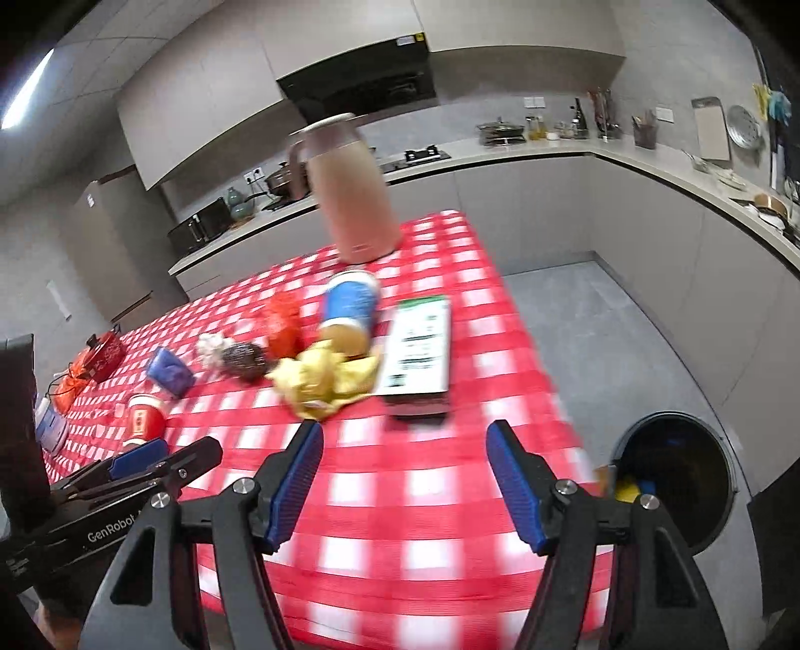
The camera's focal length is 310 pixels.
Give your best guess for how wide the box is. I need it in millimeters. 58 millimetres
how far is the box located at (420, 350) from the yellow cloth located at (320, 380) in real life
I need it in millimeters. 95 millimetres
